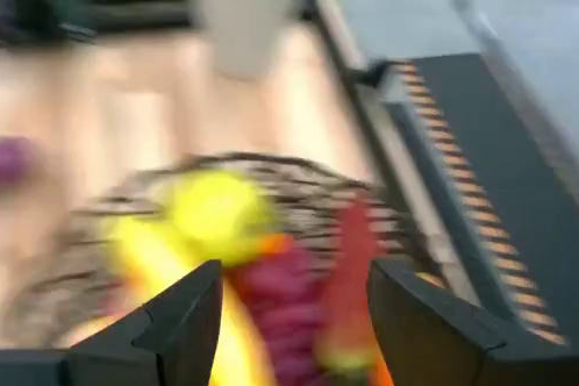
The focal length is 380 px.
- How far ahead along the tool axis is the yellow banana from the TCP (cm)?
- 9.5 cm
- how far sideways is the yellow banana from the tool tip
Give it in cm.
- 6.9 cm to the left
